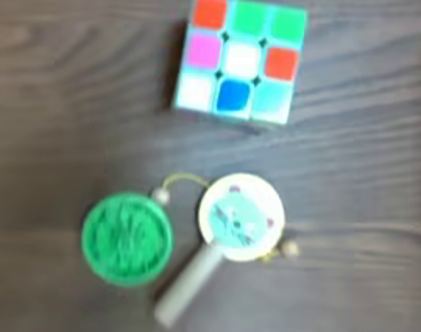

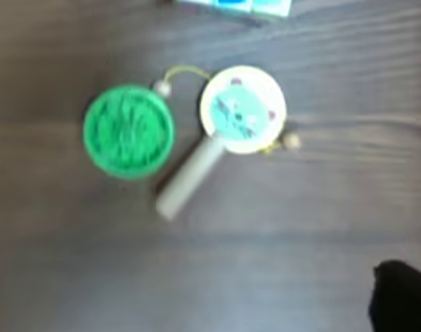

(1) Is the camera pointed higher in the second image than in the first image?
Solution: no
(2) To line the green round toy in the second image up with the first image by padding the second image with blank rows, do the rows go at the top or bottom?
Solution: top
